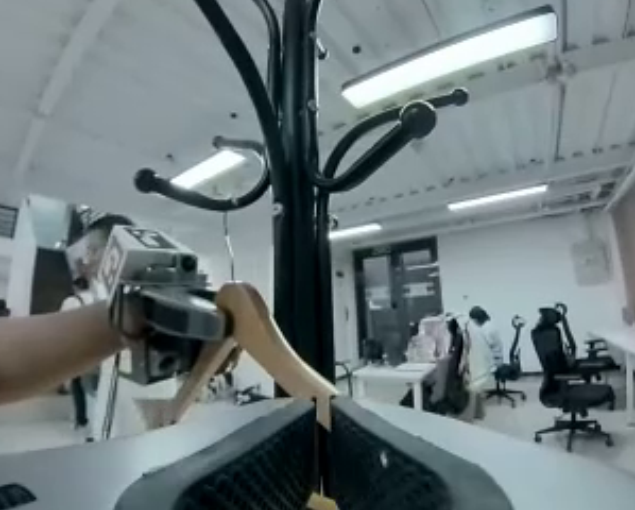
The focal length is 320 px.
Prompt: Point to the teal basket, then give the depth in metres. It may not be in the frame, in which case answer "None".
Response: None

Prompt: Which of the coat rack at x=298, y=190 and point x=364, y=90 is at the front, depth-wise? It may not be in the frame, in which case answer "None".
Response: The coat rack at x=298, y=190.

